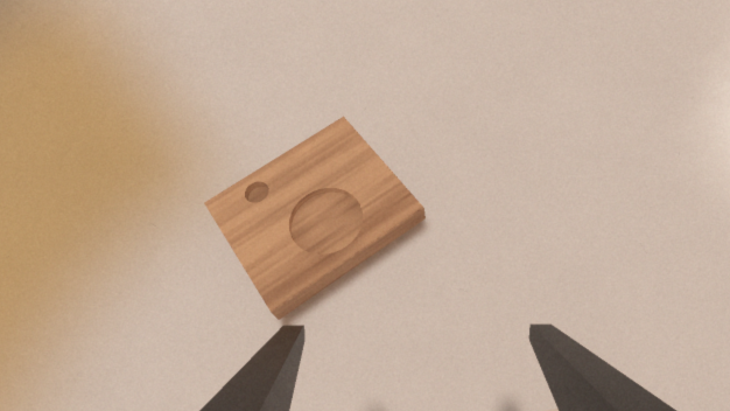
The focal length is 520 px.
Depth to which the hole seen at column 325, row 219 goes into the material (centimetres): 0.4
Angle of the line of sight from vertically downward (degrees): 31
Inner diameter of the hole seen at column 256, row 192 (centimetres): 1.1
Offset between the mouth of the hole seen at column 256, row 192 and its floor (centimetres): 0.5
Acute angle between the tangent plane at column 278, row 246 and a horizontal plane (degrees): 0
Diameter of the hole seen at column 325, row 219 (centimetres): 3.3
